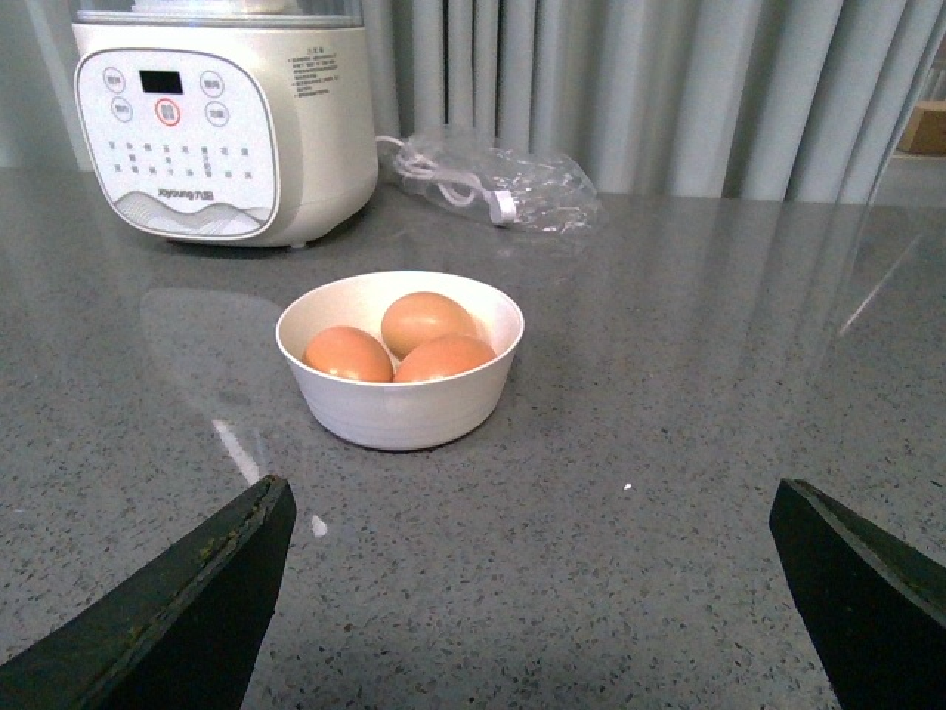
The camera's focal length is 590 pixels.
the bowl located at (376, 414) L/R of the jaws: left
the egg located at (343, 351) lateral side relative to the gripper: left
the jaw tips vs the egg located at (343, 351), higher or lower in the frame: lower
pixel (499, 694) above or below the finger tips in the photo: below
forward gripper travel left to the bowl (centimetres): 12.9
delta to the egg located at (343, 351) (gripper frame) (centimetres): 6.8 left, 6.0 down, 15.9 forward
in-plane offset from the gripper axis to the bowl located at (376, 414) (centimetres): 5.0 left, 7.4 down
